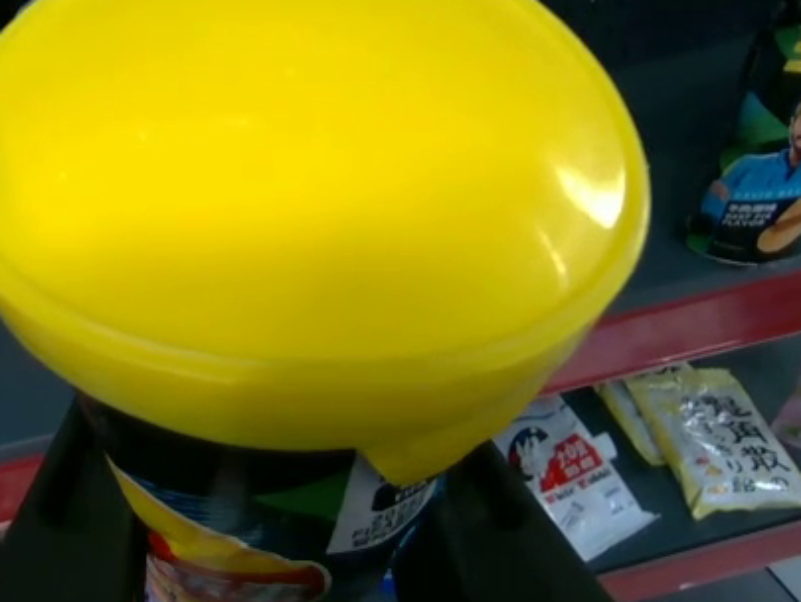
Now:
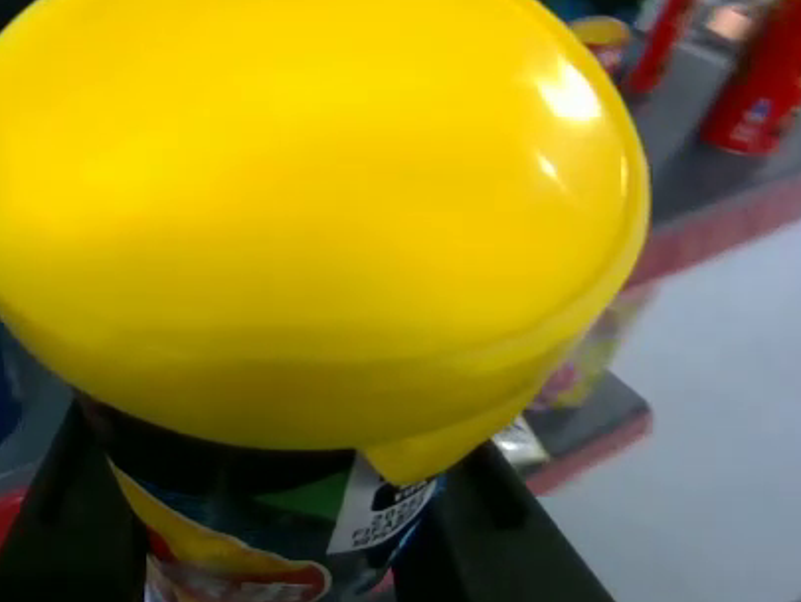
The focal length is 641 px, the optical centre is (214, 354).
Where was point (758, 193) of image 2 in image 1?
out of view
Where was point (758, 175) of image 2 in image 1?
out of view
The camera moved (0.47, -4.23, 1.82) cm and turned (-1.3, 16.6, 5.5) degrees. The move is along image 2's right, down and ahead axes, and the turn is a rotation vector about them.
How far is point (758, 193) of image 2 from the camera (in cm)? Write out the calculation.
Match in image 1: out of view, so can't triangulate
Estimated depth ≈ 50.8 cm
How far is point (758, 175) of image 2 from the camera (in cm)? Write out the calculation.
Match in image 1: out of view, so can't triangulate
Estimated depth ≈ 52.8 cm
